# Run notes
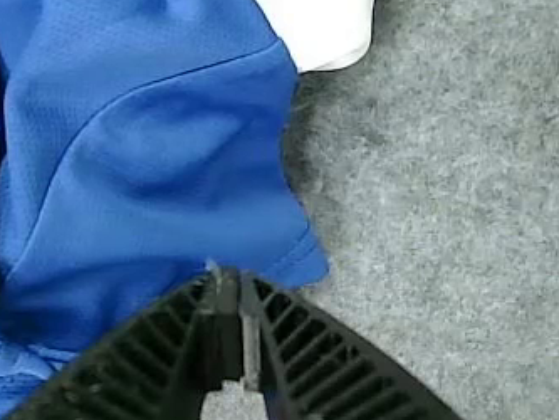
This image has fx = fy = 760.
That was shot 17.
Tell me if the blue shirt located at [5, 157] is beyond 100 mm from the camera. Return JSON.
{"estimate": true}
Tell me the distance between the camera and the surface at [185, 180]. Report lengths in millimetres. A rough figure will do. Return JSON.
{"estimate_mm": 212}
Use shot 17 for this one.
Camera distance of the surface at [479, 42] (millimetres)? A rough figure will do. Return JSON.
{"estimate_mm": 260}
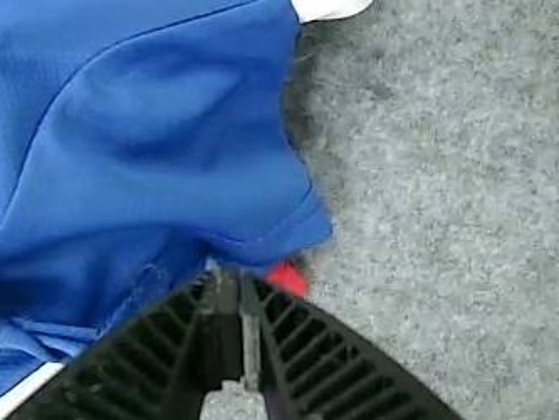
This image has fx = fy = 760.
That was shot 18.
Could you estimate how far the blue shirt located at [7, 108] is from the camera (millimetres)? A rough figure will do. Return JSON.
{"estimate_mm": 164}
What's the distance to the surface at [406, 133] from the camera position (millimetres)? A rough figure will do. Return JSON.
{"estimate_mm": 253}
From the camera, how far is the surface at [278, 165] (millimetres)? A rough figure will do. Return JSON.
{"estimate_mm": 225}
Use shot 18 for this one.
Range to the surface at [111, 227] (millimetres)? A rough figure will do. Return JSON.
{"estimate_mm": 186}
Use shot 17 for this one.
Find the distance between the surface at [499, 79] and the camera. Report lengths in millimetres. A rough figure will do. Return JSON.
{"estimate_mm": 263}
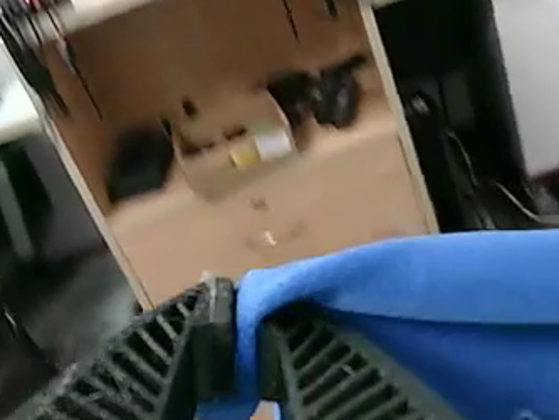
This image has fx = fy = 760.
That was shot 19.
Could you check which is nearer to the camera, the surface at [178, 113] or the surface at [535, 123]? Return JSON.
{"estimate": "surface at [178, 113]"}
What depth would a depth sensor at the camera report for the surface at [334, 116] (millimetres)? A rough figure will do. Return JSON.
{"estimate_mm": 1464}
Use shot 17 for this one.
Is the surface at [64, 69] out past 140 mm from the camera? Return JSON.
{"estimate": true}
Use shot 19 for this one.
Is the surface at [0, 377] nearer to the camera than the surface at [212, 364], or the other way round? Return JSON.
{"estimate": "surface at [212, 364]"}
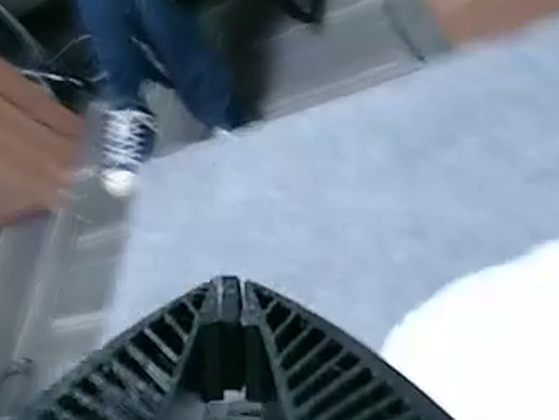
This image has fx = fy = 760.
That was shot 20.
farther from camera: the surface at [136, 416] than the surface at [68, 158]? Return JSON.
{"estimate": false}
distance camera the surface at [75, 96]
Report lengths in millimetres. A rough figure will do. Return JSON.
{"estimate_mm": 2471}
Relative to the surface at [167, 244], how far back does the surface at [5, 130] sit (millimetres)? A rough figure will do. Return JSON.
{"estimate_mm": 1418}
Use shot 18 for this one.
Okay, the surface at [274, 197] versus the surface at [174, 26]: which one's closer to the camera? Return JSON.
{"estimate": "surface at [174, 26]"}
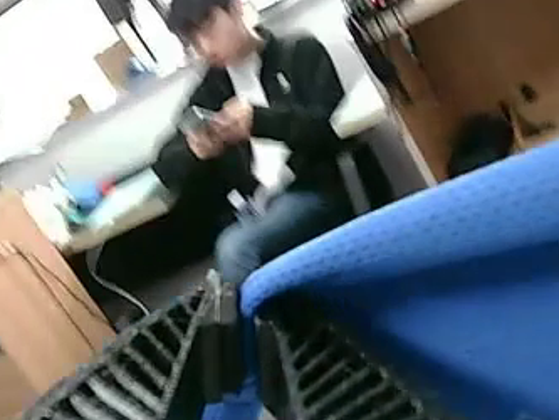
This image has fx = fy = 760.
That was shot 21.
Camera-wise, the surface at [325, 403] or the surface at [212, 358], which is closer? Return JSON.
{"estimate": "surface at [325, 403]"}
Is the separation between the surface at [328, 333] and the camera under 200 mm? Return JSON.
{"estimate": true}
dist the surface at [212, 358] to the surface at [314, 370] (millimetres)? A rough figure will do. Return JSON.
{"estimate_mm": 21}
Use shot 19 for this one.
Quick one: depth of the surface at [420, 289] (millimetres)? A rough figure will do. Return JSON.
{"estimate_mm": 129}
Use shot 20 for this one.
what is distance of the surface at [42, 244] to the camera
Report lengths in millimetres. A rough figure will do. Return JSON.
{"estimate_mm": 2194}
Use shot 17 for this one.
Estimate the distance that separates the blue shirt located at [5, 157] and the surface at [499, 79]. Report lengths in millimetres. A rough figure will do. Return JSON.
{"estimate_mm": 166}
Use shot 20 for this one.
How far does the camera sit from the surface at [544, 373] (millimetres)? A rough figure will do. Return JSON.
{"estimate_mm": 386}
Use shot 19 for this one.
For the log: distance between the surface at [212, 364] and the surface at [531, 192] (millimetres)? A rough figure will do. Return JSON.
{"estimate_mm": 2017}
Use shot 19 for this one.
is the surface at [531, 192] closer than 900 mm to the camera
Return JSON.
{"estimate": false}
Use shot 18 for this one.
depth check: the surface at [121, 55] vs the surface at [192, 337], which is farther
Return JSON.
{"estimate": "surface at [121, 55]"}
